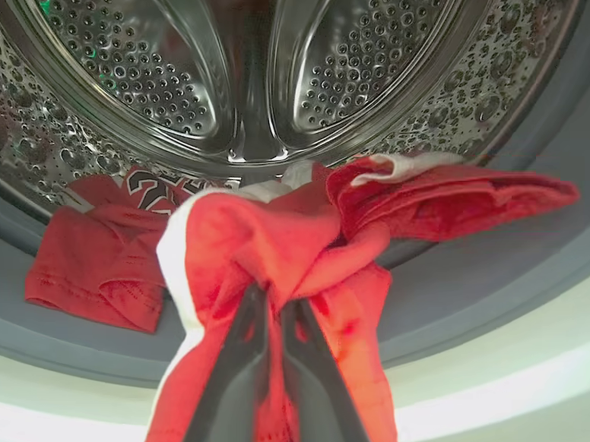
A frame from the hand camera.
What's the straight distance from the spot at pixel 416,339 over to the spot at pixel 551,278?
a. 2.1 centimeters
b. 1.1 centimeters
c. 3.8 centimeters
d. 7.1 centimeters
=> d
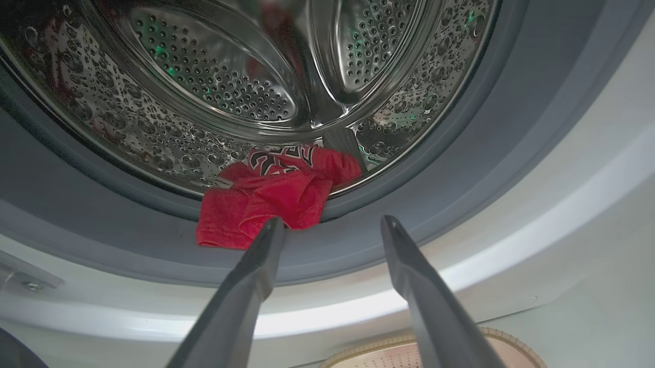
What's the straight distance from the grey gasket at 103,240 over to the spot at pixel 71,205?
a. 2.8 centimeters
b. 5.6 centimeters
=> a
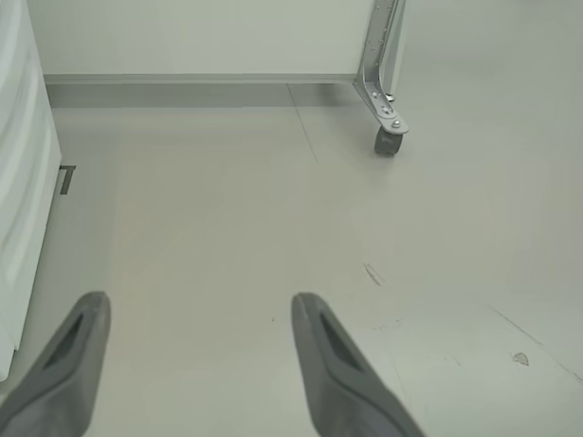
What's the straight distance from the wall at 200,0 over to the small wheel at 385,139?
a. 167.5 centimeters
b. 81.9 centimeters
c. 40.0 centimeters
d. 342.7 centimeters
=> c
